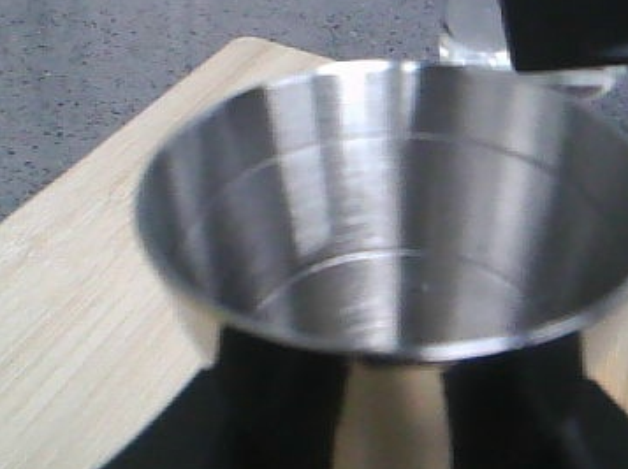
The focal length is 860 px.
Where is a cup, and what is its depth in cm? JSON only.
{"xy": [386, 241], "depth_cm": 10.1}
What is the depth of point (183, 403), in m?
0.086
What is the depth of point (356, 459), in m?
0.069
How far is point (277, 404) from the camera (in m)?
0.067
